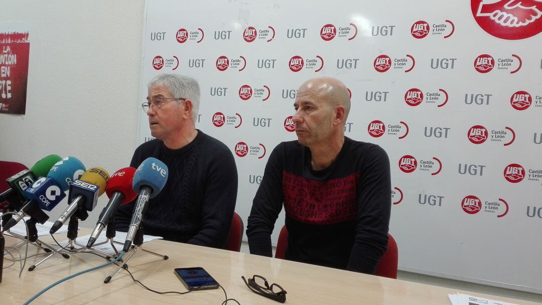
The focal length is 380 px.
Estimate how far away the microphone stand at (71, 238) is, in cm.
116.3
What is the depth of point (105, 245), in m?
1.419
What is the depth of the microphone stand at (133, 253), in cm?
110.9
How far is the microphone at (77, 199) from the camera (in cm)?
106.2
